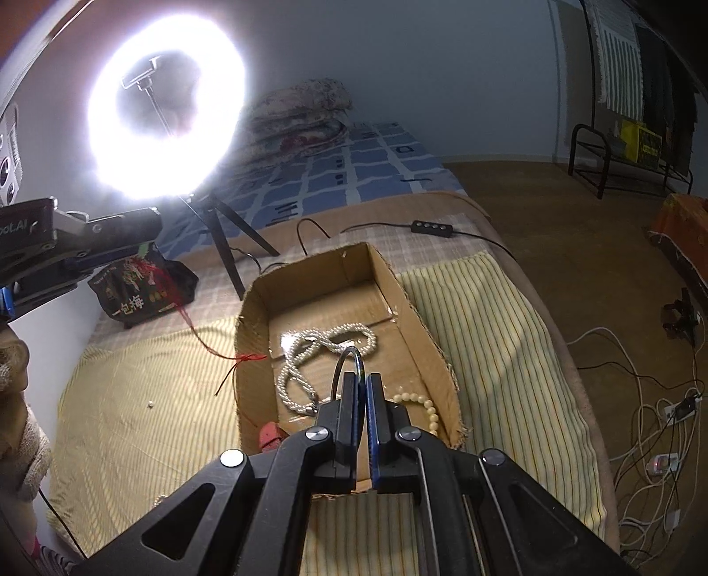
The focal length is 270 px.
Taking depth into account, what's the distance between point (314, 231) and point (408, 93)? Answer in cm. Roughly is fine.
Somewhere around 130cm.
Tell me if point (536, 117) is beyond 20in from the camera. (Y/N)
Y
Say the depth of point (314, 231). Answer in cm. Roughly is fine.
Around 51cm.
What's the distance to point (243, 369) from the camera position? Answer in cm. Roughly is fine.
About 25cm from the camera.
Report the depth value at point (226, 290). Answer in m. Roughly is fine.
Maybe 0.45m.
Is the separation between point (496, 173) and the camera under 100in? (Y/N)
Y
